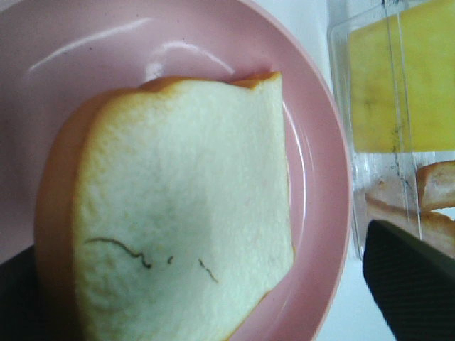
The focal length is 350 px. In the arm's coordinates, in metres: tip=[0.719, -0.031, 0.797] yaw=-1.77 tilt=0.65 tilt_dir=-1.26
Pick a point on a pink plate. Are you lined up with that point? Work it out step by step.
Pink plate: pixel (67, 51)
Going straight down, the gripper lands at: (160, 214)
Gap right in the picture ≈ -0.041 m
Gap up in the picture ≈ 0.069 m
Picture right, in the arm's axes = (cos(yaw), sin(yaw)) = (cos(-1.77), sin(-1.77)) = (-0.198, -0.980)
Picture up, in the arm's axes = (-sin(yaw), cos(yaw)) = (0.980, -0.198)
Move = gap right × picture right + gap up × picture up = -0.041 × (-0.198, -0.980) + 0.069 × (0.980, -0.198) = (0.076, 0.027) m
New position = tip + move = (0.719, -0.031) + (0.076, 0.027) = (0.795, -0.004) m
Length of the move = √(0.076² + 0.027²) = 0.081 m
Lined up (within 0.02 m)? 0.081 ≥ 0.02, so no
